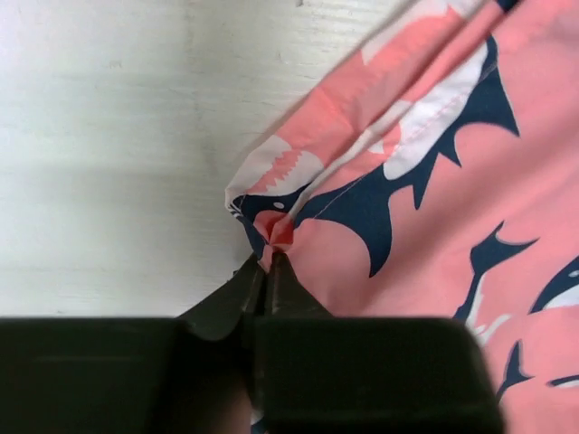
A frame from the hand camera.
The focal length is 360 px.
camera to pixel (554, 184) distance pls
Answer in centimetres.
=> 14.0 centimetres
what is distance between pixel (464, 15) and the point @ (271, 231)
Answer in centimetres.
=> 9.7 centimetres
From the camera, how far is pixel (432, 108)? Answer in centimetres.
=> 12.4 centimetres
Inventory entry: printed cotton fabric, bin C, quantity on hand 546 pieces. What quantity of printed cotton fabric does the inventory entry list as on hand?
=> The entry lists 546 pieces on hand.
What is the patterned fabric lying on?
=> A pale, whitish surface
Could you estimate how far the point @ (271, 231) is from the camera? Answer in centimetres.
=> 13.8 centimetres
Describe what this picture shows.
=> A dark gripper is pinching the edge of a pink fabric item with a navy and white print, which lies on a pale surface.
